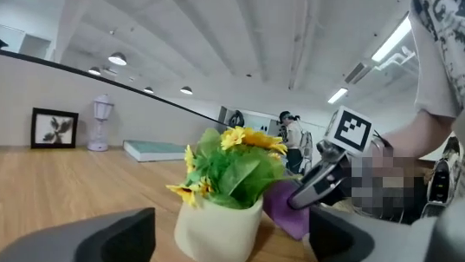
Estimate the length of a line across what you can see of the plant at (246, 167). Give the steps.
Actual size ≈ 12.2 cm
Edges: (186, 164), (284, 170)
Size in pixels = sqrt((284 - 186)^2 + (170 - 164)^2) = 98 px
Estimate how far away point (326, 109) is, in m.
4.619
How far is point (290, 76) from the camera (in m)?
4.053
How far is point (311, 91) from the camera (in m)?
4.605
